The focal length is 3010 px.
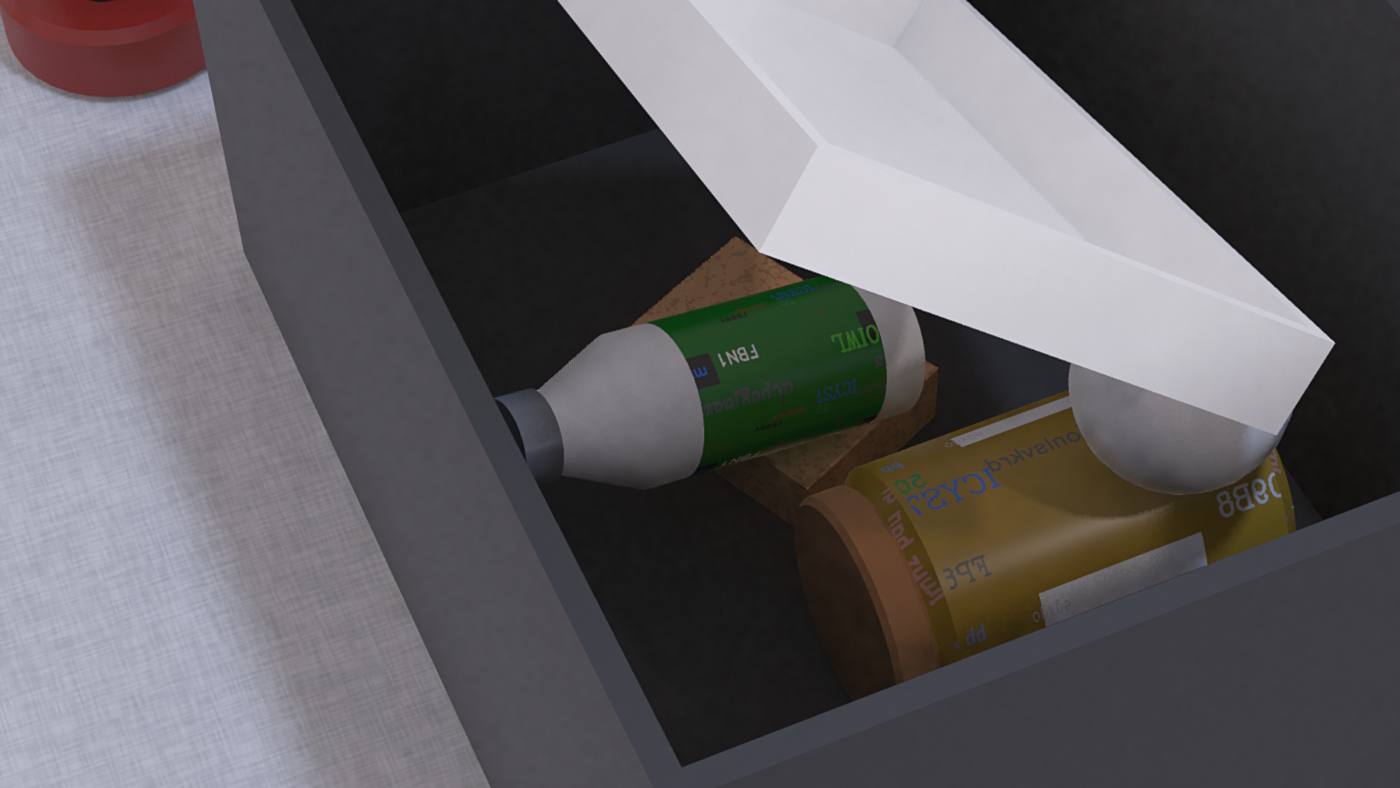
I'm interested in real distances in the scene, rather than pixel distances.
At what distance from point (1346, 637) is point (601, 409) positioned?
0.25 metres

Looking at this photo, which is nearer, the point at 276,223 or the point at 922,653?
the point at 922,653

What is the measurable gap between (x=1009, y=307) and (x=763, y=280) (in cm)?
28.6

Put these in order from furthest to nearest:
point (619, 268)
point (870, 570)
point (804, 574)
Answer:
point (619, 268) → point (804, 574) → point (870, 570)

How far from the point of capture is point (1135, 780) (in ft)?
2.58

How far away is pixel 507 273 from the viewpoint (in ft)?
3.56

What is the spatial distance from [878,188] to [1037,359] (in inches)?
13.17

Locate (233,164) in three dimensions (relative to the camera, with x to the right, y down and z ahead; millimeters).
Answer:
(-161, -79, 1040)

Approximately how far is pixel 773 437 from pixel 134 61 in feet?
1.06

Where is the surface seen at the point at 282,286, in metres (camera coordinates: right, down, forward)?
(-0.142, -0.037, 1.025)

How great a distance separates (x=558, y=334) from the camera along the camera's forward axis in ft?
3.50

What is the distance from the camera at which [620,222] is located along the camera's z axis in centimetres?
109.9

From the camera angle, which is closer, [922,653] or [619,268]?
[922,653]

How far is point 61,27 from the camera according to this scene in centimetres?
112.1

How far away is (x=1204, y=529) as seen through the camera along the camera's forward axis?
3.024 feet

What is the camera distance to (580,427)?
925 millimetres

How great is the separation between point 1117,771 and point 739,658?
223mm

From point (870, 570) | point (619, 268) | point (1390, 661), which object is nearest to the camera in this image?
point (1390, 661)

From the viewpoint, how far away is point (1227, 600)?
2.407ft

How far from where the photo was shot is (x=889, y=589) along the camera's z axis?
2.954 ft

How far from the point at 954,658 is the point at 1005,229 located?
196 millimetres

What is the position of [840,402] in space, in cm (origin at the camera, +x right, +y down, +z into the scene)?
(4.5, 0.3, 96.1)
